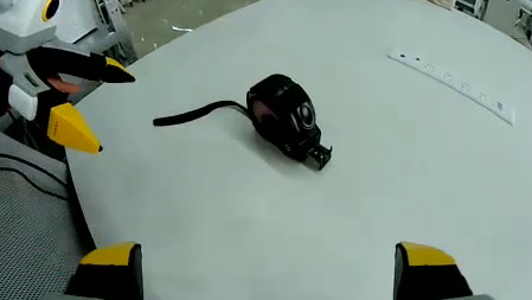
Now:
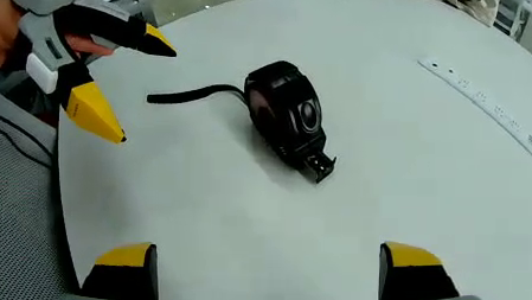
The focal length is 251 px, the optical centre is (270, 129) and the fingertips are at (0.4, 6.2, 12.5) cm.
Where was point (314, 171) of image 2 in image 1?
[315, 161]
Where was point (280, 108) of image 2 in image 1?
[282, 113]
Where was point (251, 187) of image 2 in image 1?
[260, 183]
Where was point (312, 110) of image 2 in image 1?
[308, 111]
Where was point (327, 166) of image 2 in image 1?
[326, 155]
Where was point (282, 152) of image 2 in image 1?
[287, 149]
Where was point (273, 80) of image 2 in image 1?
[273, 90]
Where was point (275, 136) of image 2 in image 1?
[279, 137]
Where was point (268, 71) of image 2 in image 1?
[267, 84]
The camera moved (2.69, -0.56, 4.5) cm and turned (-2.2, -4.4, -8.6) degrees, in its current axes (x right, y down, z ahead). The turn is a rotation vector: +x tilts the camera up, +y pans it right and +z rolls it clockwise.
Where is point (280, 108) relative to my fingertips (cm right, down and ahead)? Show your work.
In image 1: (282, 113)
Lens distortion: small
Without the rotation = (282, 113) rotated by (2.2, 4.4, 8.6) degrees = (304, 107)
Disparity in x = 304 - 280 = 24 px
Pixels from centre = 304 - 270 = 34 px
Depth = (focal length × move right - pixels from centre × move ahead) / disparity = (251 × 2.69 - 34 × 4.5) / 24 = (675.19 - 153) / 24 = 522.19 / 24 = 21.8 cm
Right of the camera = (x - centre x) × depth / focal length = (280 - 270) × 21.8 / 251 = 0.9 cm
Down from the camera = (y - centre y) × depth / focal length = (108 - 129) × 21.8 / 251 = -1.8 cm
From the fingertips = (right, down, depth) - fingertips = (0.9, -1.8, 21.8) - (0.4, 6.2, 12.5) = (0.5, -8.0, 9.3) cm
Between the fingers? no
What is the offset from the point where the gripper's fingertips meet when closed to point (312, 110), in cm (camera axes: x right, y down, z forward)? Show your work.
In image 1: (308, 111)
Lens distortion: small
Without the rotation = (308, 111) rotated by (2.2, 4.4, 8.6) degrees = (331, 108)
Disparity in x = 331 - 312 = 19 px
Pixels from centre = 331 - 270 = 61 px
Depth = (focal length × move right - pixels from centre × move ahead) / disparity = (251 × 2.69 - 61 × 4.5) / 19 = (675.19 - 274.5) / 19 = 400.69 / 19 = 21.1 cm
Right of the camera = (x - centre x) × depth / focal length = (312 - 270) × 21.1 / 251 = 3.5 cm
Down from the camera = (y - centre y) × depth / focal length = (110 - 129) × 21.1 / 251 = -1.6 cm
From the fingertips = (right, down, depth) - fingertips = (3.5, -1.6, 21.1) - (0.4, 6.2, 12.5) = (3.1, -7.8, 8.6) cm
Between the fingers? no
